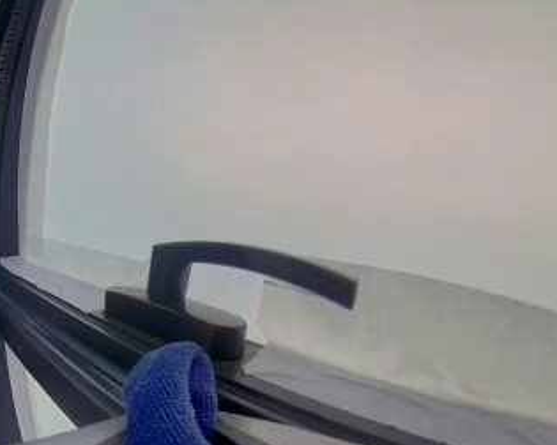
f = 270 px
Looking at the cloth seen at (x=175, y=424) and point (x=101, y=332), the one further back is point (x=101, y=332).
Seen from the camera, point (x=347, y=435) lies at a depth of ninety millimetres.
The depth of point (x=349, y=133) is one hundred fifty-five millimetres.
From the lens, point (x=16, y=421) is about two hundred sixty-three millimetres away.
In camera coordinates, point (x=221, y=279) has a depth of one hundred seventy-five millimetres.
